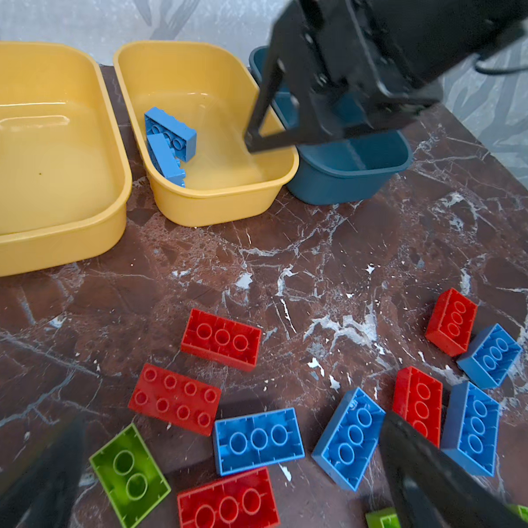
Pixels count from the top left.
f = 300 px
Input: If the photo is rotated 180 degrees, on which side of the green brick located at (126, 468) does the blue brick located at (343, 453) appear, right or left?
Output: left
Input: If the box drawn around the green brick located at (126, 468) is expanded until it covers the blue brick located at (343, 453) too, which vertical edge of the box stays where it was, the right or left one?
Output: left
